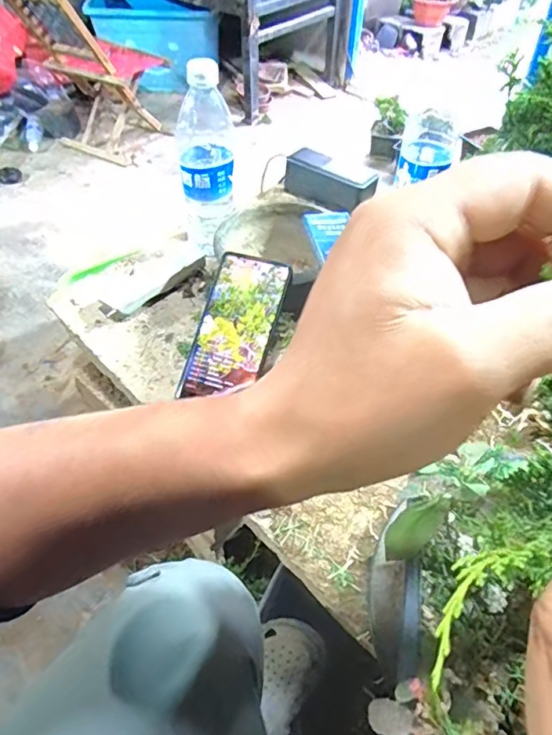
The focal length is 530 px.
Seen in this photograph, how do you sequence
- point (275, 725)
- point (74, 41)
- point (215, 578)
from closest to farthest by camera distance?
point (215, 578)
point (275, 725)
point (74, 41)

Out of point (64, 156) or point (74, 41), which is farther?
point (64, 156)

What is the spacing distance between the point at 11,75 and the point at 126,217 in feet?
2.194

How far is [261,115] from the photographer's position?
221.1 cm

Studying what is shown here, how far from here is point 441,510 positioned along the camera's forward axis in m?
0.303

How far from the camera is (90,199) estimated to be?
6.347ft

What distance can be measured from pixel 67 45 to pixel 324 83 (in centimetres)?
121.8

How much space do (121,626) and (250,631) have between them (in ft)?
0.288

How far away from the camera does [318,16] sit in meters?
2.194

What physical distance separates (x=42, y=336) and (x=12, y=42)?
3.870 feet

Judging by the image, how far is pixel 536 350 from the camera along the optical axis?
0.458 ft

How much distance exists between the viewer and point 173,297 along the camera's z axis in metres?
0.640

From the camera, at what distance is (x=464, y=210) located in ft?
0.503

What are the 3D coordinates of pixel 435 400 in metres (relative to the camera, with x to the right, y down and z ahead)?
(0.042, 0.009, 0.140)

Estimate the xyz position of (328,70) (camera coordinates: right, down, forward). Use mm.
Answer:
(240, -1349, 2408)

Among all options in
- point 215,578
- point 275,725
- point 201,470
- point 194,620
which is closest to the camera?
point 201,470

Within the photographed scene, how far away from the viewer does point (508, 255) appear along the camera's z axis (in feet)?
0.585

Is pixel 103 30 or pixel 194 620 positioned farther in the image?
pixel 103 30

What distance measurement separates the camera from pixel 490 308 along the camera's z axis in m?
0.146

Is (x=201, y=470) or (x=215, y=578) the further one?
(x=215, y=578)

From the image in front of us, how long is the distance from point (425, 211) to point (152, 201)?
1951mm

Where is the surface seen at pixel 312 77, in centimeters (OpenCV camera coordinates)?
(16.9, -134.7, 246.3)

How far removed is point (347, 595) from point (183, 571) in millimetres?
129
